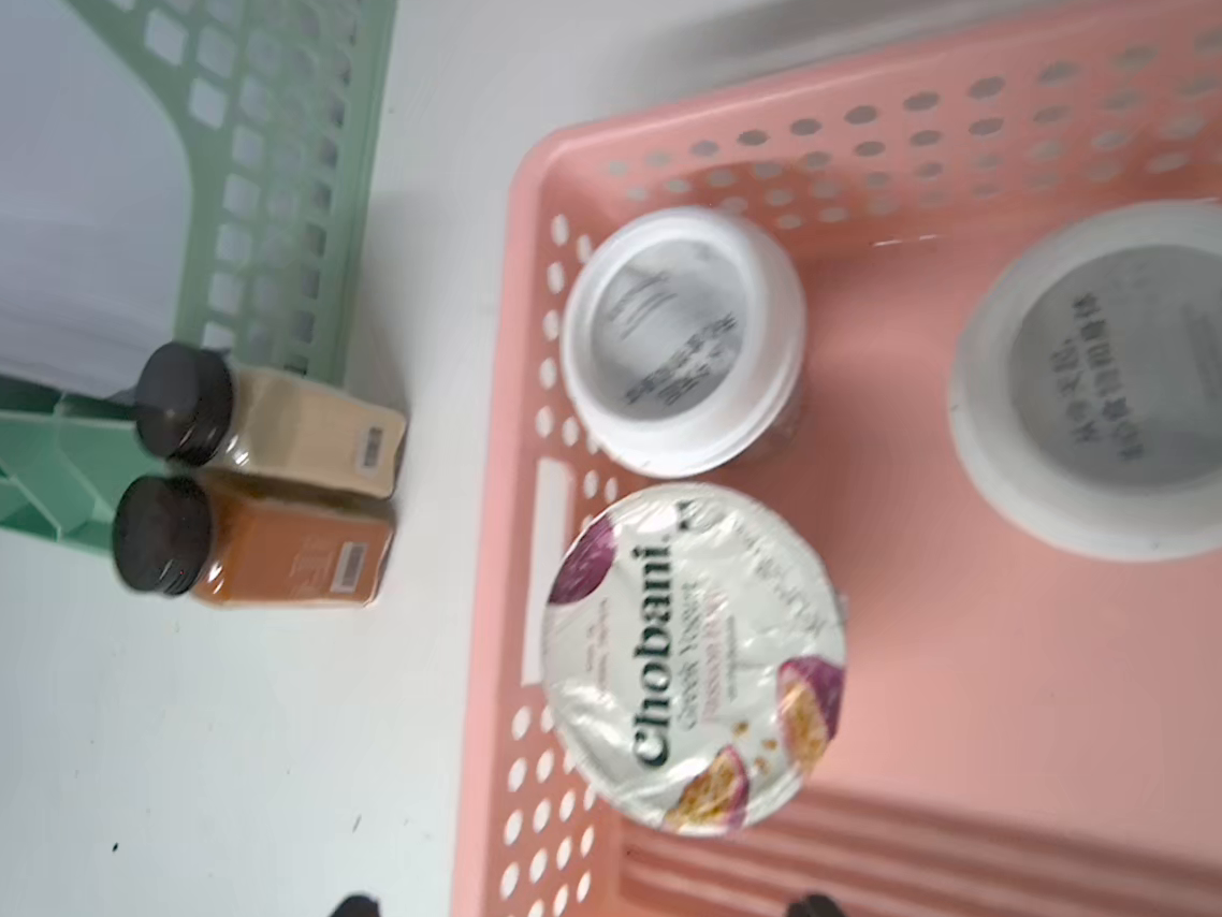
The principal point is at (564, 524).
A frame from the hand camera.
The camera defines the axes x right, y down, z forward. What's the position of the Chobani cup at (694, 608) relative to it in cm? 3.5, 2.4, 21.3
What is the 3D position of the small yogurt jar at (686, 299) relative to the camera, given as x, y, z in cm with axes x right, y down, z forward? 3.1, -5.8, 20.3
